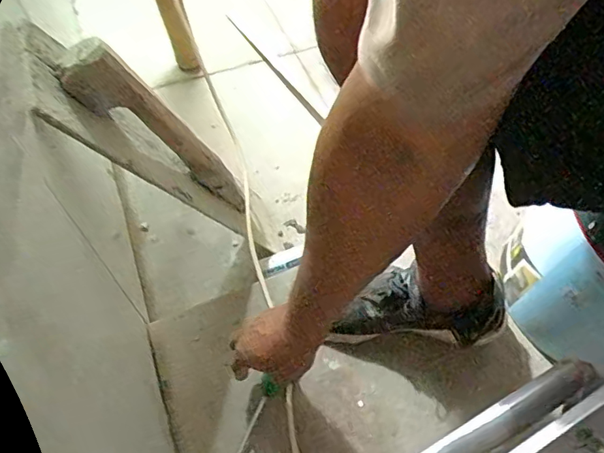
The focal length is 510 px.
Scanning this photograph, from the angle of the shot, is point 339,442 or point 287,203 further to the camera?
point 287,203

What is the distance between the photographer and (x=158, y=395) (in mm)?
679

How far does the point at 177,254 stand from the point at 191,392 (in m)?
0.26

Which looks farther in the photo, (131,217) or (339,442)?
(131,217)

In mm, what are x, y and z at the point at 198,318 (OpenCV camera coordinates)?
(-145, 130, 721)

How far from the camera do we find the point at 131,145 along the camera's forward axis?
56.6 centimetres

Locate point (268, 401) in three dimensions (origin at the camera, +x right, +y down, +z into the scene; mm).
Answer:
(-42, 222, 648)

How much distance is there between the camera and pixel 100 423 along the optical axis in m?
0.64

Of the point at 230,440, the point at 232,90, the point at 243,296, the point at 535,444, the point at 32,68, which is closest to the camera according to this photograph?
the point at 535,444

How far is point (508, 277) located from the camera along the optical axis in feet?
2.41

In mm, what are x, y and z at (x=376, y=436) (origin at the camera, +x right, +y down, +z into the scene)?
(95, 269, 657)

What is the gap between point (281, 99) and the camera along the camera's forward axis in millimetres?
1188

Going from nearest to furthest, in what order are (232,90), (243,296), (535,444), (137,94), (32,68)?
(535,444)
(32,68)
(137,94)
(243,296)
(232,90)

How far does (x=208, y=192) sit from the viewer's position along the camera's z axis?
0.70 metres

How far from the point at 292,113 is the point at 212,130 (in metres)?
0.29

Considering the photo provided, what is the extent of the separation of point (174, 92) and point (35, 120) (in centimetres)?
59.9

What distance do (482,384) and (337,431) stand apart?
0.21 meters

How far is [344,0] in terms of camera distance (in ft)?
1.28

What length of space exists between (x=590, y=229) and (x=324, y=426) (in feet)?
1.28

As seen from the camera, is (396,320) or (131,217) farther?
(131,217)

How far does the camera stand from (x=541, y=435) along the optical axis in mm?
238

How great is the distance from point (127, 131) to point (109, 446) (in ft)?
1.28

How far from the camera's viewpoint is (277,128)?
3.983 feet
